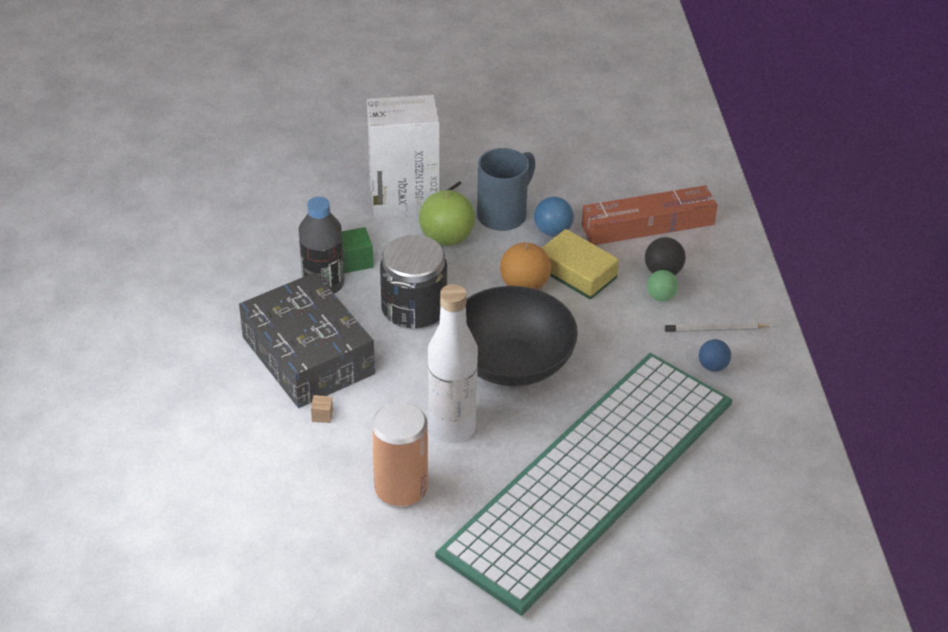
The camera sees the mug @ x=503, y=188 at a depth of 2.3 m.
The camera sees the ball @ x=665, y=255 at a depth of 2.3 m.
The camera sees pixel x=863, y=298 at a depth of 3.3 m.
The camera sees the bowl @ x=520, y=334 at a depth of 2.2 m.
The camera sees the box @ x=649, y=214 at a depth of 2.4 m.
The camera sees pixel x=230, y=466 at a depth of 2.1 m.
